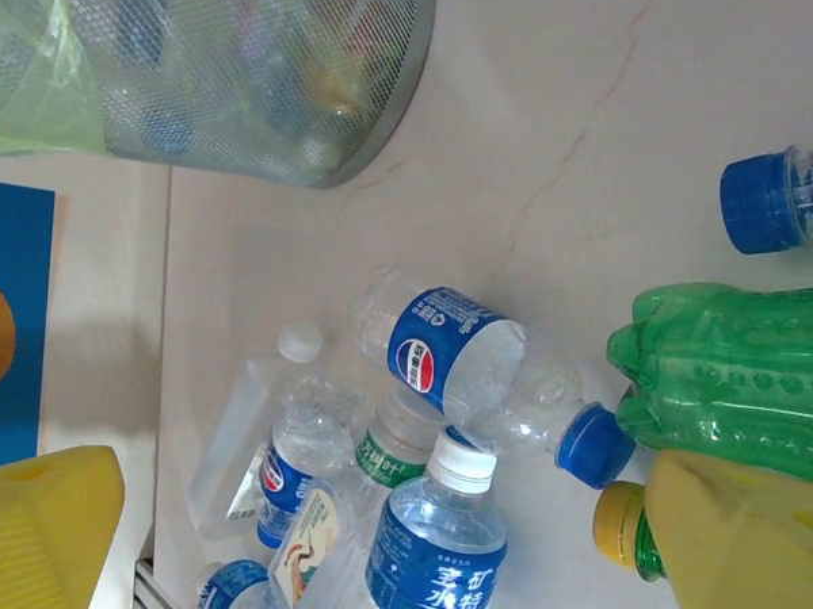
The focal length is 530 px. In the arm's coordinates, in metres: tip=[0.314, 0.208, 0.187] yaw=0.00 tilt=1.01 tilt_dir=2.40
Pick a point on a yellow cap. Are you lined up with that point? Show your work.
Yellow cap: pixel (621, 501)
Spot straight below the gripper: (665, 426)
Offset right in the picture ~ -0.023 m
Offset up in the picture ~ -0.030 m
Picture right, in the arm's axes = (cos(yaw), sin(yaw)) = (cos(0.00), sin(0.00)) = (1.000, 0.000)
Picture up, in the arm's axes = (-sin(yaw), cos(yaw)) = (0.000, 1.000)
Move = offset right * picture right + offset up * picture up = -0.023 * (1.000, 0.000) + (-0.030) * (0.000, 1.000) = (-0.023, -0.030) m
Target = tip + move = (0.314, 0.208) + (-0.023, -0.030) = (0.291, 0.178) m
Distance to move = sqrt((-0.023)**2 + (-0.030)**2) = 0.038 m
Lined up (within 0.02 m)? 0.038 >= 0.02, so no
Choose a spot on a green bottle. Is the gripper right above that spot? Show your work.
Green bottle: pixel (714, 357)
Spot straight below the gripper: (665, 426)
Offset right in the picture ~ 0.015 m
Offset up in the picture ~ 0.021 m
Picture right, in the arm's axes = (cos(yaw), sin(yaw)) = (cos(0.00), sin(0.00)) = (1.000, 0.000)
Picture up, in the arm's axes = (-sin(yaw), cos(yaw)) = (0.000, 1.000)
Move = offset right * picture right + offset up * picture up = 0.015 * (1.000, 0.000) + 0.021 * (0.000, 1.000) = (0.015, 0.021) m
Target = tip + move = (0.314, 0.208) + (0.015, 0.021) = (0.329, 0.229) m
Distance to move = sqrt(0.015**2 + 0.021**2) = 0.026 m
Lined up (within 0.02 m)? 0.026 >= 0.02, so no
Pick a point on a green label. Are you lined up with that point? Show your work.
Green label: pixel (384, 467)
Spot straight below the gripper: (665, 426)
Offset right in the picture ~ -0.151 m
Offset up in the picture ~ -0.037 m
Picture right, in the arm's axes = (cos(yaw), sin(yaw)) = (cos(0.00), sin(0.00)) = (1.000, 0.000)
Picture up, in the arm's axes = (-sin(yaw), cos(yaw)) = (0.000, 1.000)
Move = offset right * picture right + offset up * picture up = -0.151 * (1.000, 0.000) + (-0.037) * (0.000, 1.000) = (-0.151, -0.037) m
Target = tip + move = (0.314, 0.208) + (-0.151, -0.037) = (0.163, 0.171) m
Distance to move = sqrt((-0.151)**2 + (-0.037)**2) = 0.155 m
Lined up (within 0.02 m)? 0.155 >= 0.02, so no
